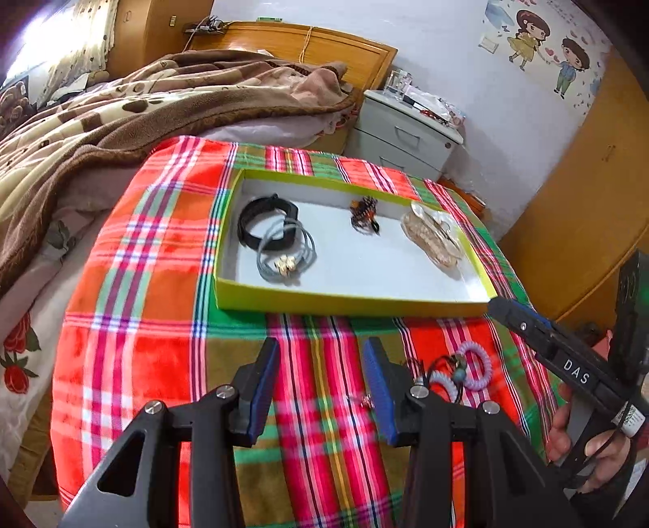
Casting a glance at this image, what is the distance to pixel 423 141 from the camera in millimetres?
754

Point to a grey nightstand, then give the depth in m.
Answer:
[406,133], 0.762 m

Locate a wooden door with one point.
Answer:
(588, 202)

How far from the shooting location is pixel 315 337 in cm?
17.6

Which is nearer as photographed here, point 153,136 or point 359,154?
point 153,136

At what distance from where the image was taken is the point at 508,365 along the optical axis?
21.6cm

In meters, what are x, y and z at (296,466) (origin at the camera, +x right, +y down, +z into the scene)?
(-0.015, 0.113, 0.120)

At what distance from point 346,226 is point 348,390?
0.170m

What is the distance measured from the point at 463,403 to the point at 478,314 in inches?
4.10

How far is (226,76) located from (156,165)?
78.1 cm

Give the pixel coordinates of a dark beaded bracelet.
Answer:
[365, 213]

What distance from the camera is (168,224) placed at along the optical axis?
197 millimetres

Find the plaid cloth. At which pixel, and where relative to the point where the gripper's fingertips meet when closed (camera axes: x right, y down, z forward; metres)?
[154, 284], offset (-0.127, -0.031, 0.030)

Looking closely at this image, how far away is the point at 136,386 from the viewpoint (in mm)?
114

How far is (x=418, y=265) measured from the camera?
261mm

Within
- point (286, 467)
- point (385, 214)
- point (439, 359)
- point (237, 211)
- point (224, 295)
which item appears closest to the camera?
point (286, 467)

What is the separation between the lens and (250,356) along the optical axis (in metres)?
0.153

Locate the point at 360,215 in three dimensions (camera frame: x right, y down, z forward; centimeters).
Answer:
(4.3, -7.0, 26.4)

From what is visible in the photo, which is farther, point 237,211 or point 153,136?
point 153,136

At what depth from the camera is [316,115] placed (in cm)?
58.4

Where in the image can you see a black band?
[258,209]

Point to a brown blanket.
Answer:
[122,117]

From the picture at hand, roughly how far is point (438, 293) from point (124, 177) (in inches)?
18.75
